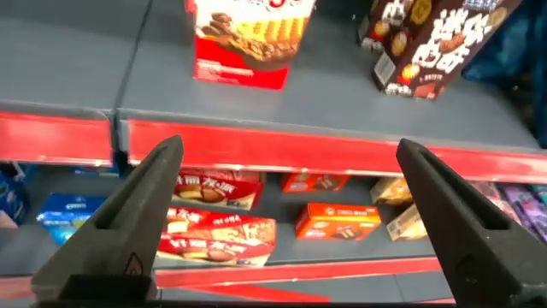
Input: Moving the brown box near 436,43 horizontally to reach the wafer box near 248,43: right or left?
(a) right
(b) left
Output: (b)
Input: If a person carried the brown box near 436,43 to the orange box near 337,220, would they be moving it farther from the camera or closer to the camera?
(a) closer
(b) farther
Output: (b)
Input: For the orange box near 337,220 to end up at the brown box near 436,43, does it shift right or left?
(a) right
(b) left
Output: (a)
Input: The wafer box near 248,43 is fixed in place. Closer to the camera or farther from it: which way does the orange box near 337,220 have to go to reach it?
(a) closer
(b) farther
Output: (a)
Input: On screen, must the wafer box near 248,43 move down or up to reach the orange box near 337,220?
(a) down
(b) up
Output: (a)
